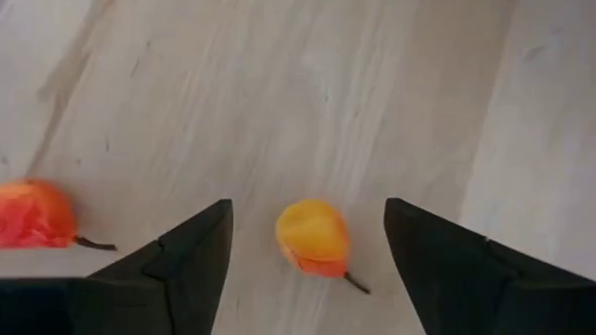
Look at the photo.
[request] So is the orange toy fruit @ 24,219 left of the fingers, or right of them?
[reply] Left!
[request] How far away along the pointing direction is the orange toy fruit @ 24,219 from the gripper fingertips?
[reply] The orange toy fruit @ 24,219 is 0.8 cm ahead.
